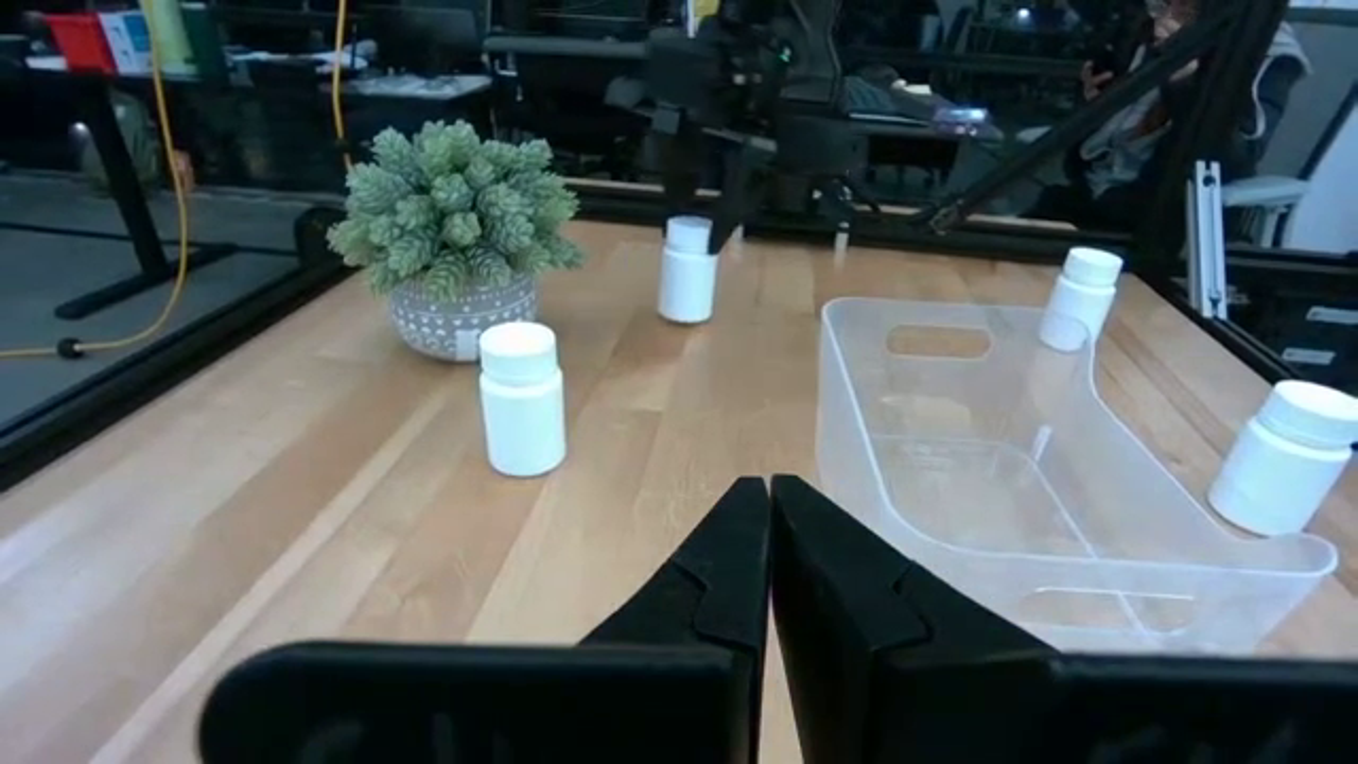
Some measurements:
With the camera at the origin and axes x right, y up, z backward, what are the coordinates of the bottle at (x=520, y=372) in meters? (-0.079, 0.007, -0.332)
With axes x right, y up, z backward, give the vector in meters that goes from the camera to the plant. (-0.130, 0.106, -0.395)
